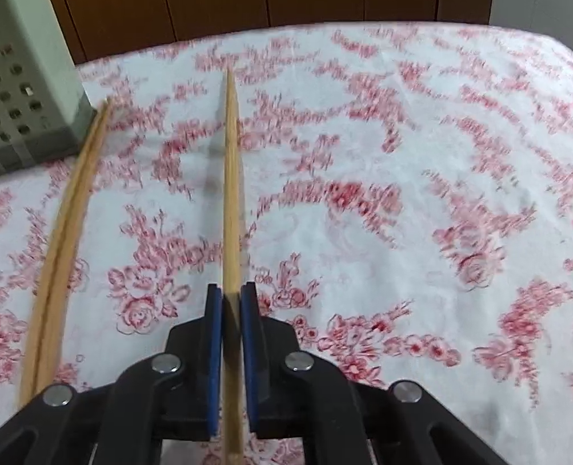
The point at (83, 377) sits 11.7 cm from the camera.
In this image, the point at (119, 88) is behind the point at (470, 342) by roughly 13.0 cm.
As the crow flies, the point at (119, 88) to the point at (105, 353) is 22.8 cm.
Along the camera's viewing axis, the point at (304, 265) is 15.0 cm out.
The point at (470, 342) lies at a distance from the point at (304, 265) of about 7.9 cm.
